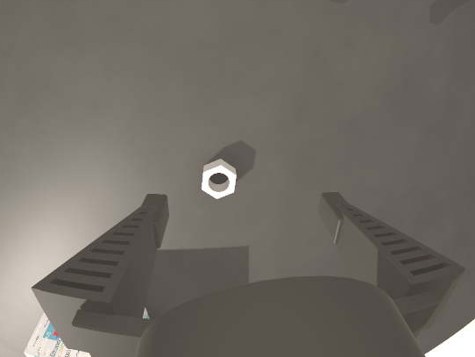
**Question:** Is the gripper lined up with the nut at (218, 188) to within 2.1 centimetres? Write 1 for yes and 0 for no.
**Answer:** 0

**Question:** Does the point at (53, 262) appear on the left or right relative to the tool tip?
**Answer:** I'd say left.

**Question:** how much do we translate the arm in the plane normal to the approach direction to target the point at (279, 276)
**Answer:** 4.9 centimetres right and 14.5 centimetres down in the end effector's frame.

